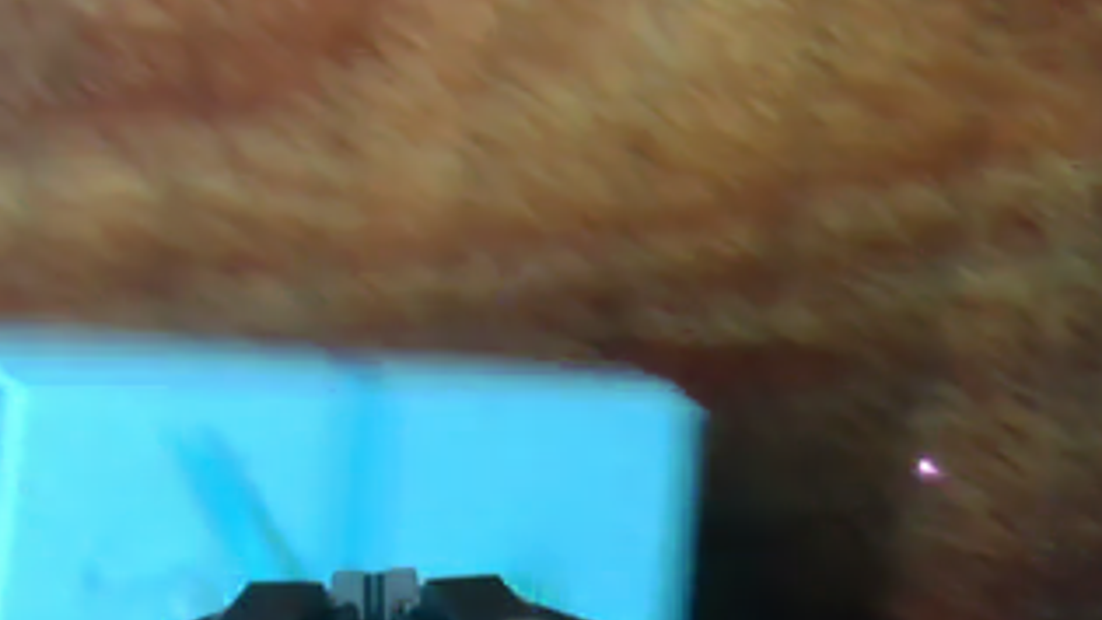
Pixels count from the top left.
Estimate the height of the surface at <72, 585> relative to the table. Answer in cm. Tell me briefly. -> Its height is 9.6 cm.
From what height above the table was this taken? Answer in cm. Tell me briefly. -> It's 41.4 cm up.
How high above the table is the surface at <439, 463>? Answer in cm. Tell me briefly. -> It's 7.6 cm up.
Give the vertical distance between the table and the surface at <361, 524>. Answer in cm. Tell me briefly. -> Its height is 8.1 cm.
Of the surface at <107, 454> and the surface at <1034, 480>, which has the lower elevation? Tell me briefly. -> The surface at <1034, 480> is lower.
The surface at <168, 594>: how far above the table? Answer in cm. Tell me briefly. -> Its height is 9.1 cm.
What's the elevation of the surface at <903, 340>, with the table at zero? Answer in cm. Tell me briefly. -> It's 0.0 cm up.
